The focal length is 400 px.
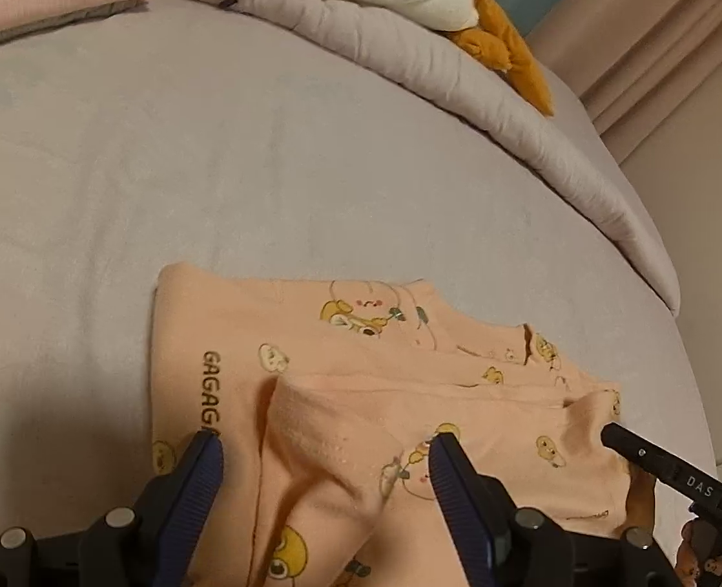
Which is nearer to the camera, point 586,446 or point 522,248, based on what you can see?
point 586,446

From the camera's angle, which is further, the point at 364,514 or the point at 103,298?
the point at 103,298

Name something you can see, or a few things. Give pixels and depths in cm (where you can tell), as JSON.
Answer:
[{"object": "garment", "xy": [396, 434]}, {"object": "bed", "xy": [41, 207], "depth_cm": 14.2}]

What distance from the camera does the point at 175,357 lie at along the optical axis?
12.1cm

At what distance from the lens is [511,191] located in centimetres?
45.9

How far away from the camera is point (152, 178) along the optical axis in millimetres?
187

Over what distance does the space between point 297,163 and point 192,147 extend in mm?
72

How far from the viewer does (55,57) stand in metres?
0.200

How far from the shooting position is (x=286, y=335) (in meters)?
0.153

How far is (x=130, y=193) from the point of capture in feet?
0.571

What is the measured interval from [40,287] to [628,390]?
519 millimetres

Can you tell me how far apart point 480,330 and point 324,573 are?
195 millimetres

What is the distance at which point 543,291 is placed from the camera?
355mm

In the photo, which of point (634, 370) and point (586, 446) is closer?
point (586, 446)

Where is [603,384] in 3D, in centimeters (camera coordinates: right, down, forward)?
(23.4, 7.9, 32.2)

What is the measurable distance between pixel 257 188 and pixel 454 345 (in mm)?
149

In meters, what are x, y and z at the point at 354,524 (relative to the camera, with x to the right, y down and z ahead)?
(-0.001, 0.071, 0.107)

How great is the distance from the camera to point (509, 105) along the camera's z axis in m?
0.491
